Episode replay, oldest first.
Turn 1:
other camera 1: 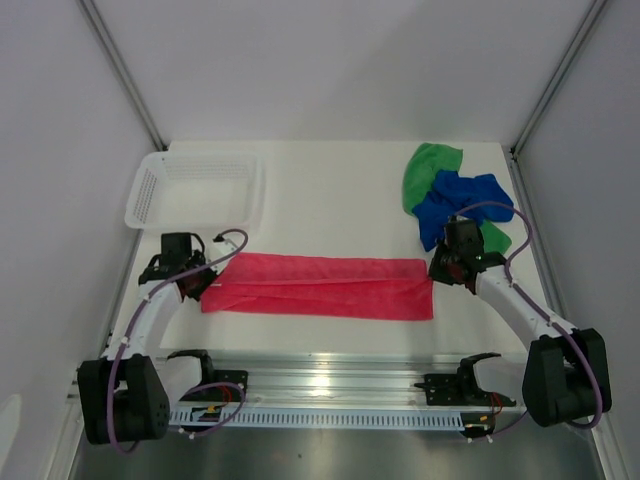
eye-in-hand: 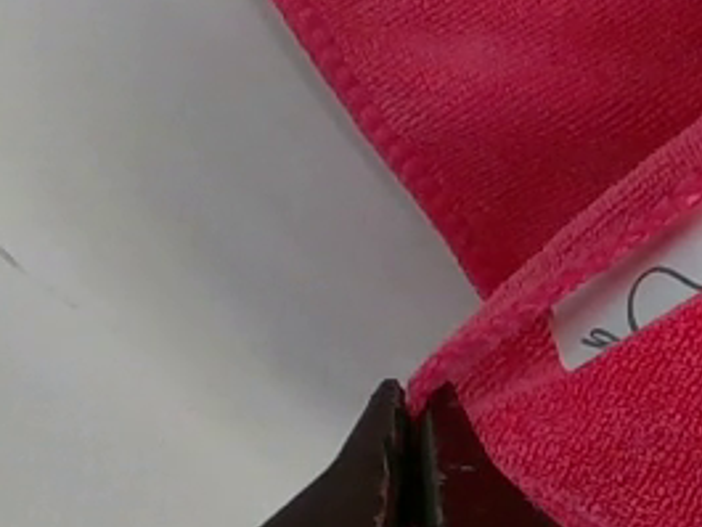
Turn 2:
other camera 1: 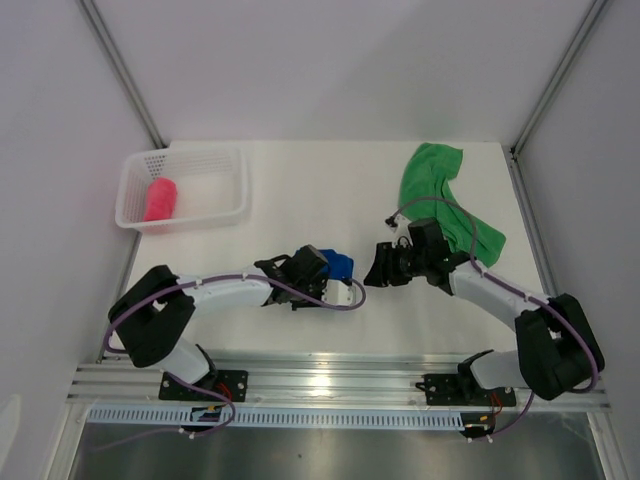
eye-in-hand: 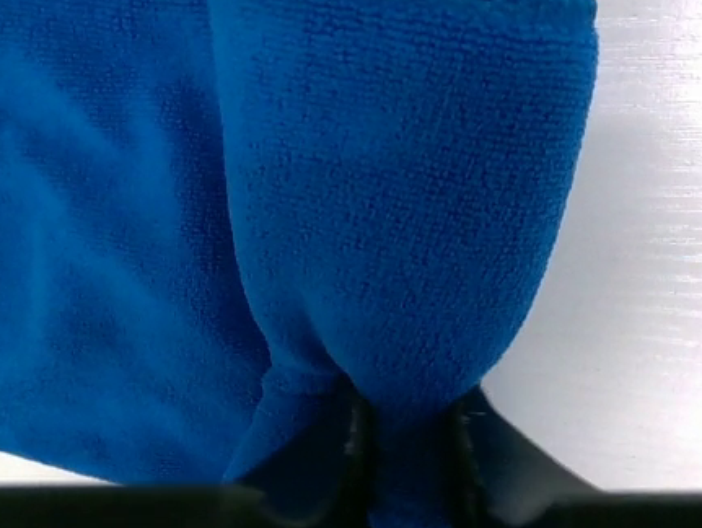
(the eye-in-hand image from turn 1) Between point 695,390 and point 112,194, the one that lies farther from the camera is point 112,194.
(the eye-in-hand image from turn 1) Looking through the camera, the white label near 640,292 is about 13.5 centimeters away.
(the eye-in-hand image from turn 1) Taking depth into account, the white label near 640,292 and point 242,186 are 8.9 centimeters apart.
